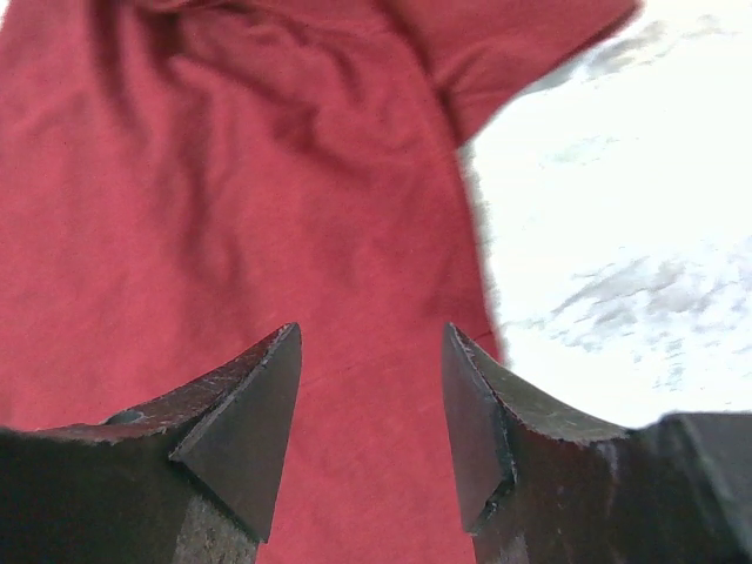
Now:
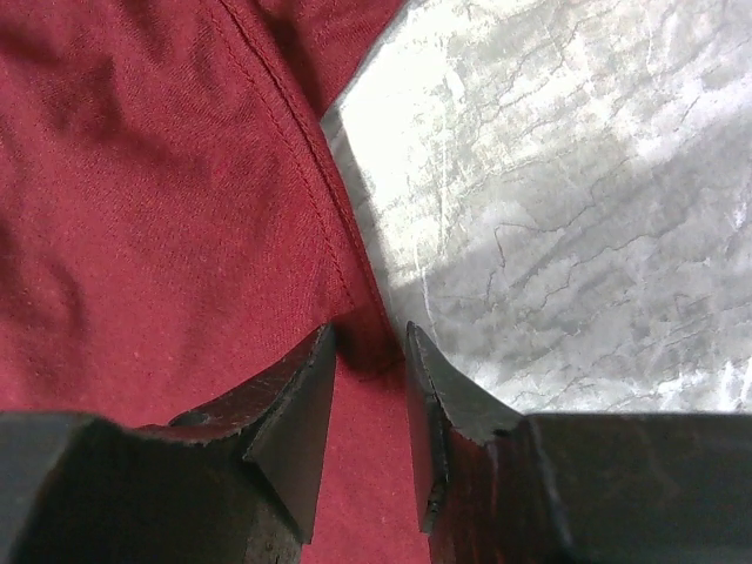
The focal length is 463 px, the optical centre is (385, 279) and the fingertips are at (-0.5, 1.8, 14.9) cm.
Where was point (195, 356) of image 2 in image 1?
[322, 321]
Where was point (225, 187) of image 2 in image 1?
[380, 193]
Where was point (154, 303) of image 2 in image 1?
[301, 273]
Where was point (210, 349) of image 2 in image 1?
[337, 316]
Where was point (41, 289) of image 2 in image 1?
[211, 257]
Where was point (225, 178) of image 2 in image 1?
[381, 187]
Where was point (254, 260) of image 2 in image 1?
[388, 246]
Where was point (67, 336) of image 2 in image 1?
[220, 296]
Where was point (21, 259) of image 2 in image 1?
[203, 234]
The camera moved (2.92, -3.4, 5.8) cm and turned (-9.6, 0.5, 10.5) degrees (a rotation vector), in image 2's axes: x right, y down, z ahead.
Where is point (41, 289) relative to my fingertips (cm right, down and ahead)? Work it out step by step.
Match in image 1: (211, 257)
Lens distortion: small
Corrected for the turn = (211, 257) rotated by (9.6, -0.5, -10.5) degrees = (195, 212)
Disparity in x = 195 − 41 = 154 px
Pixels from centre = 195 − 385 = -190 px
Depth = (focal length × move right − pixels from centre × move ahead) / disparity = (463 × 2.92 − (-190) × 5.8) / 154 = (1351.96 − (-1102)) / 154 = 2453.96 / 154 = 15.9 cm
Right of the camera ≈ -12.0 cm
Down from the camera ≈ 0.3 cm
Offset = (right, down, depth) − fingertips = (-12.0, 0.3, 15.9) − (-0.5, 1.8, 14.9) = (-11.5, -1.5, 1.0) cm
Would the fingertips close on that exact spot? no
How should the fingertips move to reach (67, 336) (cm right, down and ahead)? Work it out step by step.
Match in image 1: (220, 296)
Lens distortion: small
Corrected for the turn = (220, 296) rotated by (9.6, -0.5, -10.5) degrees = (214, 249)
Disparity in x = 214 − 67 = 147 px
Pixels from centre = 214 − 385 = -171 px
Depth = (focal length × move right − pixels from centre × move ahead) / disparity = (463 × 2.92 − (-171) × 5.8) / 147 = (1351.96 − (-991.8)) / 147 = 2343.76 / 147 = 15.9 cm
Right of the camera ≈ -11.1 cm
Down from the camera ≈ 2.0 cm
Offset = (right, down, depth) − fingertips = (-11.1, 2.0, 15.9) − (-0.5, 1.8, 14.9) = (-10.6, 0.2, 1.0) cm
Would the fingertips close on that exact spot? no
